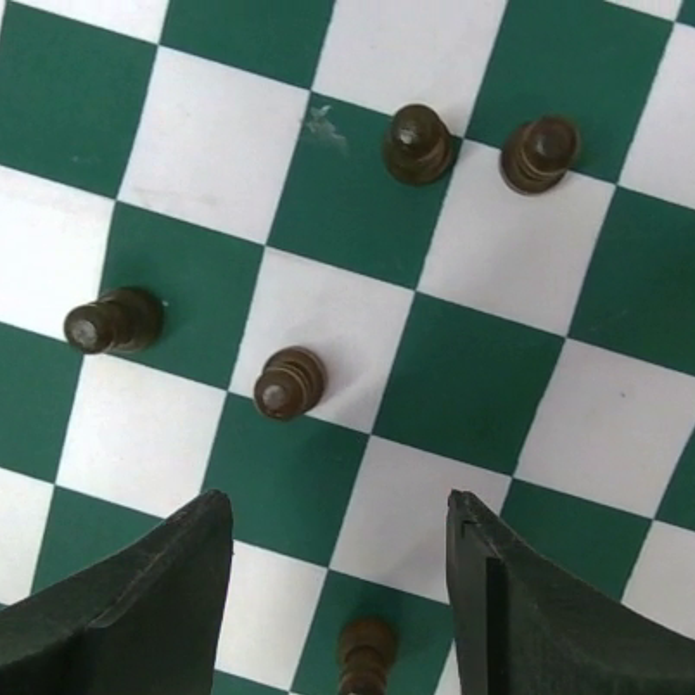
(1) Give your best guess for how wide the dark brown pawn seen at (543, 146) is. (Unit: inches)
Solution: 0.5 inches
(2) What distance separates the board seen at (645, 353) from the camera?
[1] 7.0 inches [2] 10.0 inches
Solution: 1
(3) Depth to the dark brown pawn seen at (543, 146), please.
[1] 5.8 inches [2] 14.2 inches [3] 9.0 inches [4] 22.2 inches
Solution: 1
